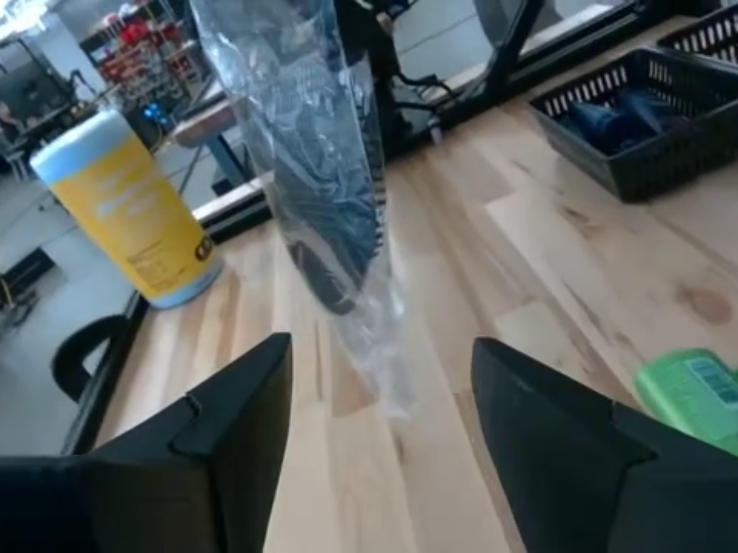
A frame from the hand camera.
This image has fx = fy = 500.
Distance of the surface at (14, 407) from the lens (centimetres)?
256.0 centimeters.
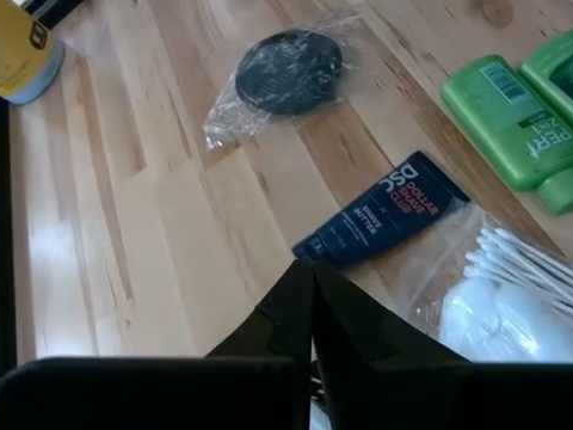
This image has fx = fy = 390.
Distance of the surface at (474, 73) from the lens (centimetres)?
22.3 centimeters.
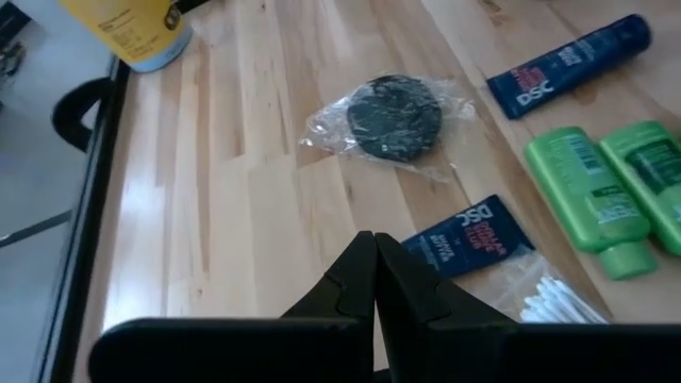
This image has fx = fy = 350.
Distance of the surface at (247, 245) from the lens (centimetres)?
29.8 centimeters.
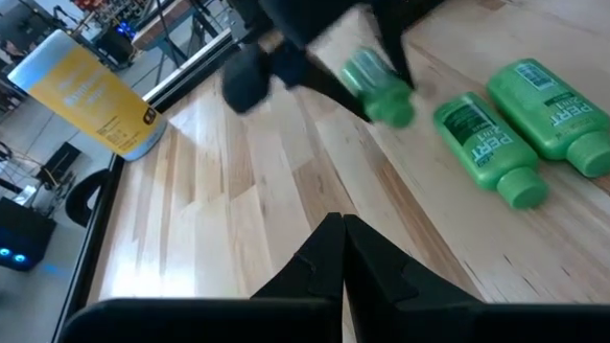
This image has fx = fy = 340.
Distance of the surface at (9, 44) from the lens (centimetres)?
448.0 centimeters.
